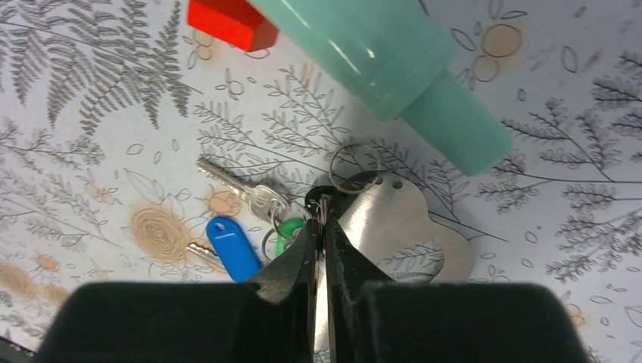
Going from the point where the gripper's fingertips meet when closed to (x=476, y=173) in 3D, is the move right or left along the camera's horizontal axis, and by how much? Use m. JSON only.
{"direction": "right", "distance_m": 0.052}

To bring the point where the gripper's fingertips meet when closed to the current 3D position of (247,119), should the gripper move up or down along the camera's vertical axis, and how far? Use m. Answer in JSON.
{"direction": "up", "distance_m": 0.049}

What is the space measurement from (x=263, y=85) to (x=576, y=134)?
0.127 metres

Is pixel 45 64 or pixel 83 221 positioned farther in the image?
pixel 83 221

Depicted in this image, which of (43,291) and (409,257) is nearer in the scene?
(409,257)

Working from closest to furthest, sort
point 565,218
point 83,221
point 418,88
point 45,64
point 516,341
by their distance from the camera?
point 516,341 < point 418,88 < point 565,218 < point 45,64 < point 83,221

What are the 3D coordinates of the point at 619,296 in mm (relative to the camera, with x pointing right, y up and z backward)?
(139, -52, -153)

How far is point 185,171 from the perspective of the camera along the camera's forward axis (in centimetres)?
17.4

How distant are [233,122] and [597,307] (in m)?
0.198

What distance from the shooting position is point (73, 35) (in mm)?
151

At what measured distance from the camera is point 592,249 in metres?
0.145

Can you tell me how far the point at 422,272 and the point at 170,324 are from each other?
158 millimetres

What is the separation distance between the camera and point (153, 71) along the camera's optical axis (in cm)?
15.1

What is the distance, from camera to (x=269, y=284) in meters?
0.075

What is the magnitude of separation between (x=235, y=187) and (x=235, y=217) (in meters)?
0.019

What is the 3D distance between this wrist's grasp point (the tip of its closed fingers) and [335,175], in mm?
25

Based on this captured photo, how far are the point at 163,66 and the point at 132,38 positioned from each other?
0.017 metres

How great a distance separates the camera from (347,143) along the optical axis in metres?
0.147

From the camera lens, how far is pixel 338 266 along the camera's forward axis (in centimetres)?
8.9

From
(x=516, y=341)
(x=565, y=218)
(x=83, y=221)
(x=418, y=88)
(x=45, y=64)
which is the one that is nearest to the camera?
(x=516, y=341)

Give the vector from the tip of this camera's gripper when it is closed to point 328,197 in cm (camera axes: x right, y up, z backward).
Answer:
(0.3, 1.3, -0.9)

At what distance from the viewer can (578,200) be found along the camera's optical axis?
0.136 meters

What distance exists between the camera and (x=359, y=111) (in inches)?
5.46

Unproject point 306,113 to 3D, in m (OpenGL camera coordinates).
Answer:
(-0.008, 0.032, -0.144)

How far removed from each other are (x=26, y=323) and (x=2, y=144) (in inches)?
7.83

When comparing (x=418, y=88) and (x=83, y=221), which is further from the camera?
(x=83, y=221)

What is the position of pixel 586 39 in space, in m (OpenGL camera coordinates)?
(0.089, 0.050, -0.110)
